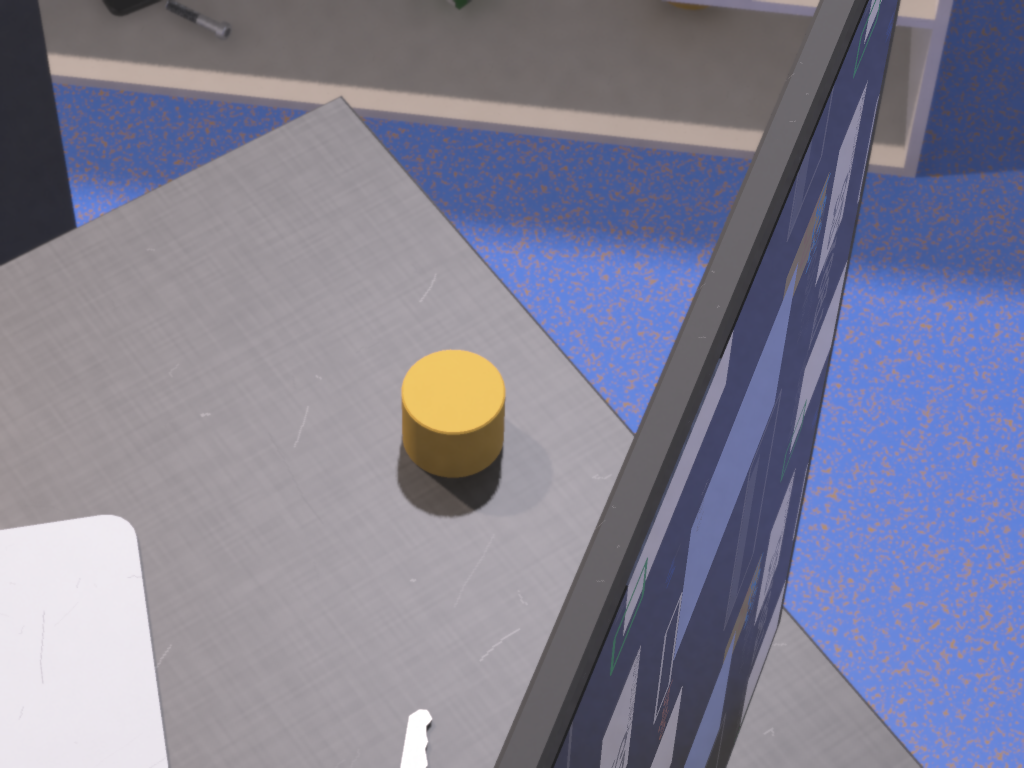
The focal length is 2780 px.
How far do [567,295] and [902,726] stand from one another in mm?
448

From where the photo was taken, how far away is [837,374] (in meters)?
2.16

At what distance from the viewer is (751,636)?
2.651ft

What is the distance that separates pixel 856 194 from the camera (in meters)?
0.70

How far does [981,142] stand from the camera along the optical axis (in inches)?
90.50

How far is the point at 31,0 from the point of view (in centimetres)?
150.2

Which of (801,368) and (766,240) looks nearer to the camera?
(766,240)

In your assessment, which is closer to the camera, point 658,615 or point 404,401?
point 658,615

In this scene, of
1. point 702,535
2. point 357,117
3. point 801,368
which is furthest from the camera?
point 357,117

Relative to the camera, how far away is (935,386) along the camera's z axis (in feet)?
7.07

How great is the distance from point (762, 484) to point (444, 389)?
0.34 m

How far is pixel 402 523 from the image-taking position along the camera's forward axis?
3.373 feet

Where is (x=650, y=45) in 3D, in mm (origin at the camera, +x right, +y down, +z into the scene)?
(116, -285, 2340)

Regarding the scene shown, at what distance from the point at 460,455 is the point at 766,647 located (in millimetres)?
190

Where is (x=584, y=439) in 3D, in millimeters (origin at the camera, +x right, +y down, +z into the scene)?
(27, 21, 1052)

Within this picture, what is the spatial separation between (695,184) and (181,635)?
1320mm

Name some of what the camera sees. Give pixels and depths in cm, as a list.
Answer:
- cylinder (453, 413): 102.1 cm

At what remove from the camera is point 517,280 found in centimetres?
220.5
